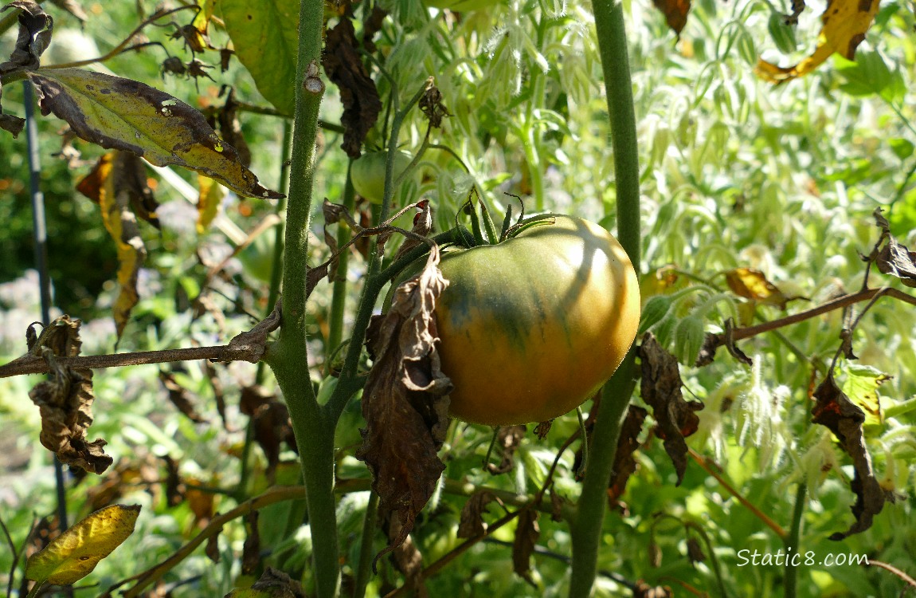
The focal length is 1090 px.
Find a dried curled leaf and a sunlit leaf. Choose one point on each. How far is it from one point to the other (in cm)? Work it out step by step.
Dried curled leaf: pixel (406, 401), depth ≈ 34.4 cm
Sunlit leaf: pixel (142, 123), depth ≈ 36.9 cm
Difference across the image ≈ 12.8 cm
Depth difference = 36.9 − 34.4 = 2.5 cm
Straight-line distance = √(difference across the image² + depth difference²) = √(12.8² + 2.5²) = 13.0 cm
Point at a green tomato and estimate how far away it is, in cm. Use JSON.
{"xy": [534, 321], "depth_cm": 35.4}
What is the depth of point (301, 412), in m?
0.39
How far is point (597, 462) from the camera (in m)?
0.49
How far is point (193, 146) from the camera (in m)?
0.37
